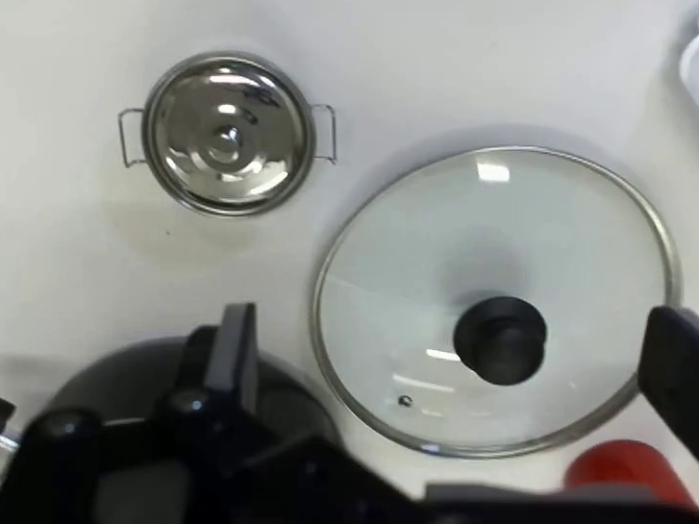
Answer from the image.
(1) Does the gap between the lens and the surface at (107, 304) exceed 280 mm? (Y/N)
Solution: Y
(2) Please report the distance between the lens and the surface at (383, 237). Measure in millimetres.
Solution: 460 mm
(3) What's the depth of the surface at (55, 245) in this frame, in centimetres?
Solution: 47.2 cm
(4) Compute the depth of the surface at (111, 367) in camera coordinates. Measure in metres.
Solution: 0.484 m
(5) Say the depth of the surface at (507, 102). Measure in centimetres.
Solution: 42.5 cm
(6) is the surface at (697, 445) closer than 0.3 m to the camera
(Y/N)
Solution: Y
